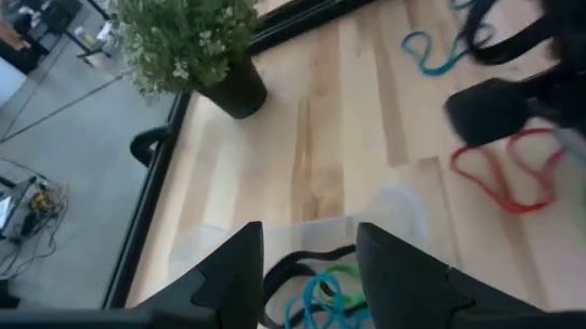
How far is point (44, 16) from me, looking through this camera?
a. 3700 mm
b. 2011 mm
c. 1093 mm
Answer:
a. 3700 mm
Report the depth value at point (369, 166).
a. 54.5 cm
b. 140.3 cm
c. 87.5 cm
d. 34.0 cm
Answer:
d. 34.0 cm
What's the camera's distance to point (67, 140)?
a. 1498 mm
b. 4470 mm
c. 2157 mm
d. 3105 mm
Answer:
d. 3105 mm
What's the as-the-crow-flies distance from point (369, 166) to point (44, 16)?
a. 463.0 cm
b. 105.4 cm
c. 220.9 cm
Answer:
a. 463.0 cm
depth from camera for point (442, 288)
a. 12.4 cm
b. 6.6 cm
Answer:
b. 6.6 cm
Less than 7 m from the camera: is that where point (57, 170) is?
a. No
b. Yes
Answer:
b. Yes
